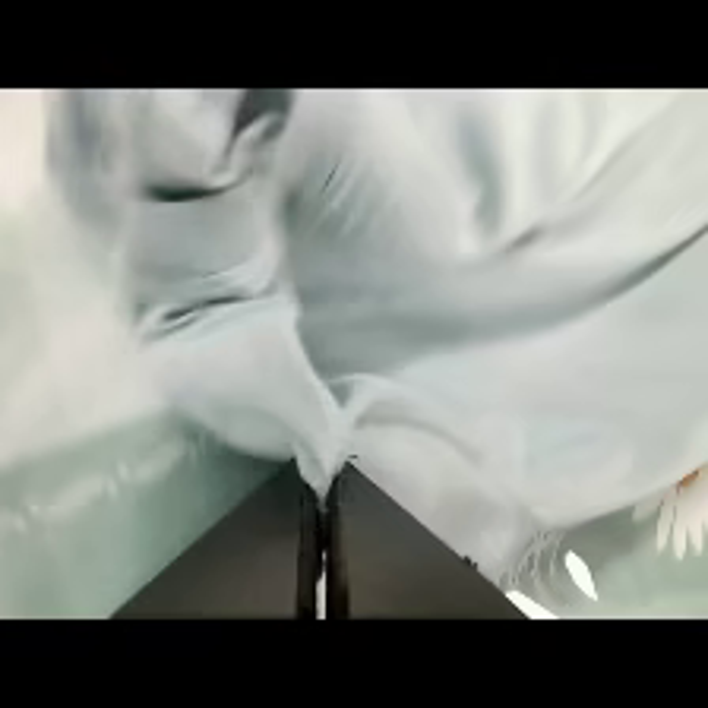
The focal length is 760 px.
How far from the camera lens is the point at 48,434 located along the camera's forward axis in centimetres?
28.2

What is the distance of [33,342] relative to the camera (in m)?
0.278

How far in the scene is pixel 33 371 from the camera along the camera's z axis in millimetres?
279

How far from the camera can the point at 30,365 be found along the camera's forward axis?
10.94 inches
